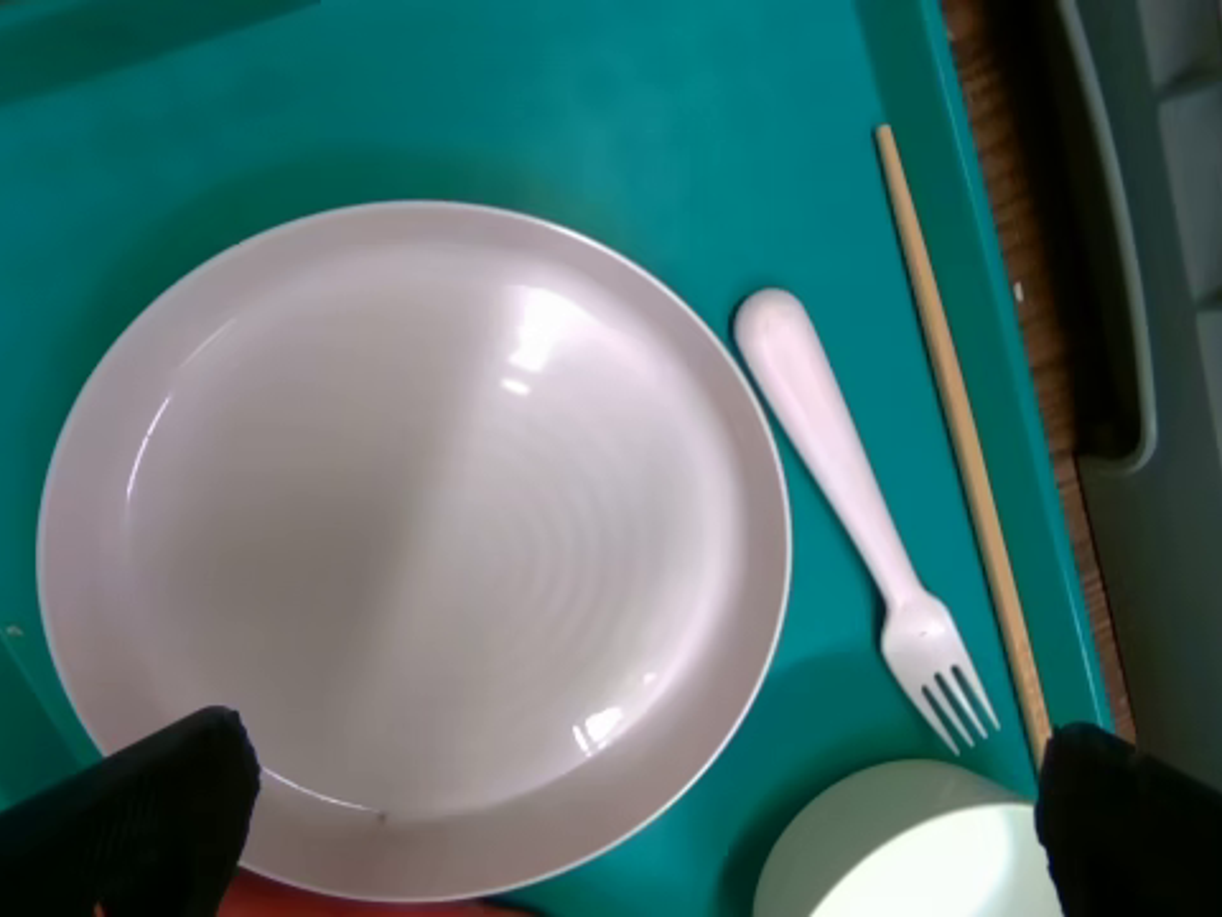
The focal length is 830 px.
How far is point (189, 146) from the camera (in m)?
0.20
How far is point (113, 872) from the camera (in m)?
0.07
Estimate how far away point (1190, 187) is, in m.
0.20
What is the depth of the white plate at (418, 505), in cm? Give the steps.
Actual size ≈ 18.5 cm
Edges: (140, 318), (695, 773)
Apparent size = sqrt((695 - 140)^2 + (773 - 318)^2) = 718 px
Depth = focal length * actual size / apparent size = 830 * 18.5 / 718 = 21.4 cm
